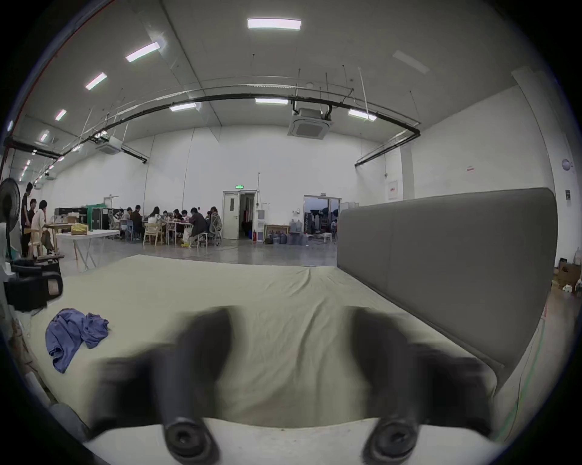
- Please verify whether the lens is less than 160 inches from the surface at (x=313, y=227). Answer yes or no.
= no
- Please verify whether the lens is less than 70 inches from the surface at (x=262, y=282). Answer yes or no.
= yes
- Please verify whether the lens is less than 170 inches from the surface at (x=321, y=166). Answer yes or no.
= no
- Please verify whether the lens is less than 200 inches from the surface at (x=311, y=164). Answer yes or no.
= no
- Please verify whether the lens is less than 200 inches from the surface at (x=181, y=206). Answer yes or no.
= no
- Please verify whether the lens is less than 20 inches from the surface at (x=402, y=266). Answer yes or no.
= no
